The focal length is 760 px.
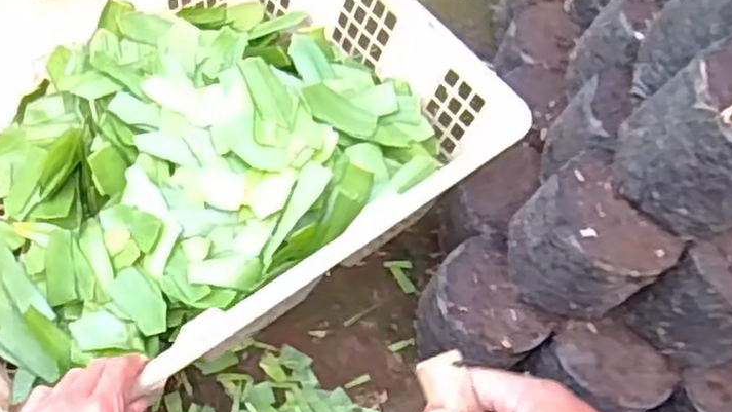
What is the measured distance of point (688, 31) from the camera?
0.573 meters

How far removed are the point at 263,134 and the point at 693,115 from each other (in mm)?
294

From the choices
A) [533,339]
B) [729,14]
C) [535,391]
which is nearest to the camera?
[535,391]

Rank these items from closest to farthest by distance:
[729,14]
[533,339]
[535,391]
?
[535,391]
[729,14]
[533,339]

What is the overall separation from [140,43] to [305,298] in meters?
0.277

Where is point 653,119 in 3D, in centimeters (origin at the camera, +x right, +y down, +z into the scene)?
(17.7, -5.4, 53.6)

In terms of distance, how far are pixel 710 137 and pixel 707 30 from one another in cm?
9.8

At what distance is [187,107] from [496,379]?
0.358m

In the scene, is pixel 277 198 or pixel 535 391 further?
pixel 277 198

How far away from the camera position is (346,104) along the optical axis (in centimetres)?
66.4

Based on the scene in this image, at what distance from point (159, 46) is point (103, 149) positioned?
4.90 inches

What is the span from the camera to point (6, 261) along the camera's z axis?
2.019ft

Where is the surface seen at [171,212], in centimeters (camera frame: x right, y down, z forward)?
(-15.8, 0.5, 59.4)

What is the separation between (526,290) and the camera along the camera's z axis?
609mm

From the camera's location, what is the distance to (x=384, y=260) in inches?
28.13

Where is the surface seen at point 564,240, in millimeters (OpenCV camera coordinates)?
(129, 25, 553)

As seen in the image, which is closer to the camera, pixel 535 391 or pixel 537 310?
pixel 535 391

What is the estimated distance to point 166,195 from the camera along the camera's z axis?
0.603 m

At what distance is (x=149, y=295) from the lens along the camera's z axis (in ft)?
1.868

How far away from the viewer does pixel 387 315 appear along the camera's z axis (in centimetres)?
69.1

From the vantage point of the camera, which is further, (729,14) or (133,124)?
(133,124)

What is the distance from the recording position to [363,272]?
0.702m

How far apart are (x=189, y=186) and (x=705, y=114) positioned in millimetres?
357
